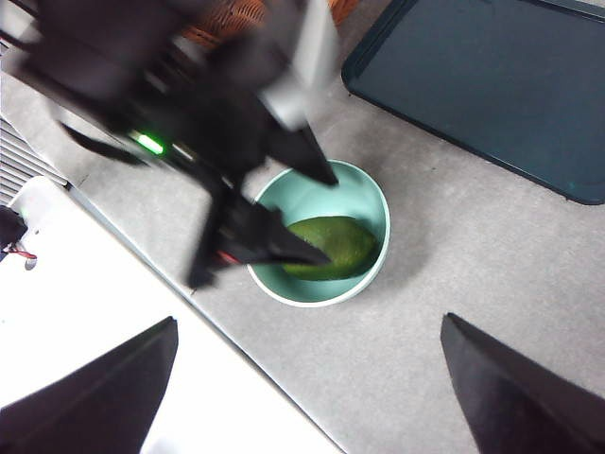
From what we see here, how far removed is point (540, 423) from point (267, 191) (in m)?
0.300

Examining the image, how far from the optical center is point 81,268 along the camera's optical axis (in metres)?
0.475

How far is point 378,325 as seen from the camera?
1.133 feet

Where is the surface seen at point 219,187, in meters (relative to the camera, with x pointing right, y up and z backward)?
(-0.048, 0.020, -0.227)

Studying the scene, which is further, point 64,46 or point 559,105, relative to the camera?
point 559,105

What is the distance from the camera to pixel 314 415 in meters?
0.339

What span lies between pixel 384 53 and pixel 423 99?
0.074 metres

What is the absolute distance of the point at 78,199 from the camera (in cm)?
52.5

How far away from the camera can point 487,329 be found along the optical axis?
0.318 metres

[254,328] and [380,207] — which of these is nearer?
[380,207]

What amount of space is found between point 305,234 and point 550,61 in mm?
259

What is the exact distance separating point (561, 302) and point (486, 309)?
0.050m

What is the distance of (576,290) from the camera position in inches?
12.07

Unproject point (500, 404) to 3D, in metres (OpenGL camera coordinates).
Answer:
(0.040, -0.038, -0.091)

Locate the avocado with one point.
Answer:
[326,246]

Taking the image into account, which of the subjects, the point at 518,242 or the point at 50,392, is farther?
the point at 518,242

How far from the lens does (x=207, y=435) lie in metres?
0.362

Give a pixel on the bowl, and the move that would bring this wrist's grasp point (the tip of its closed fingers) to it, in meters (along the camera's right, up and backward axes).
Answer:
(364, 203), offset (0.045, 0.048, -0.237)

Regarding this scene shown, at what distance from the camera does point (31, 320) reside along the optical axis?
0.474 meters
